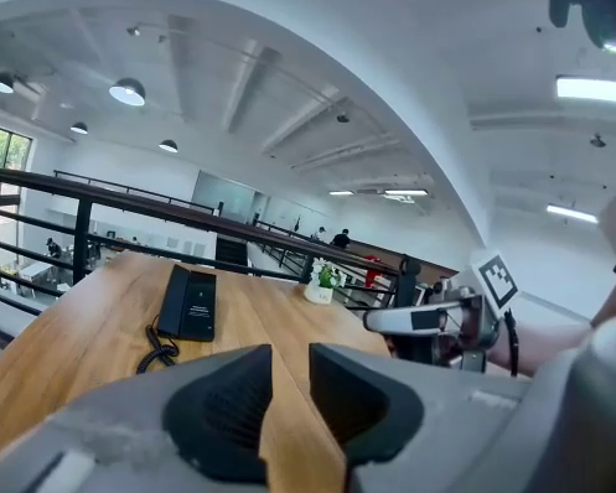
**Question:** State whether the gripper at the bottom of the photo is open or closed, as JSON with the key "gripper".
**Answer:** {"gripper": "open"}

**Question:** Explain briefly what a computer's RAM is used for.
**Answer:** RAM temporarily holds the data and programs a computer is currently using so they can be accessed quickly.

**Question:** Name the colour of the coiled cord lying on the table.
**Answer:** Black

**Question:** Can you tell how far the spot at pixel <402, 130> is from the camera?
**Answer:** roughly 1.280m

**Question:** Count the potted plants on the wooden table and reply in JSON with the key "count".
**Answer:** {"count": 1}

